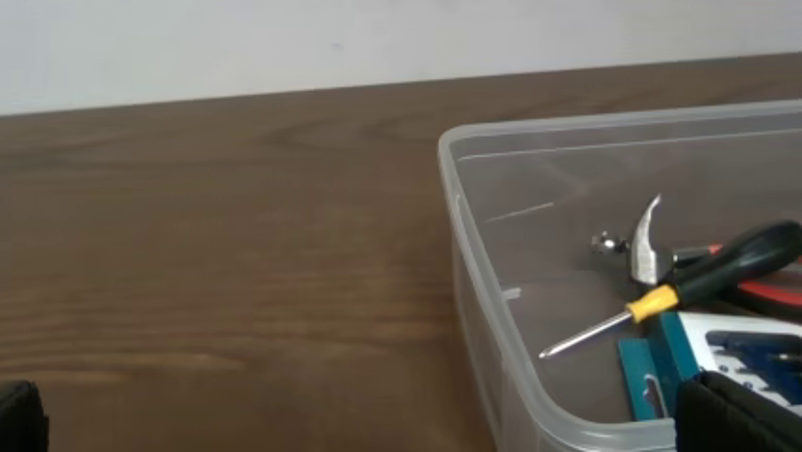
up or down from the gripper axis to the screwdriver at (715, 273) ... Down
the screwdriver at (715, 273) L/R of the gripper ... Right
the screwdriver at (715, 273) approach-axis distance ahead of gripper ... 0.191 meters
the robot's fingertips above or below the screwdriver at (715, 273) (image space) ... Below
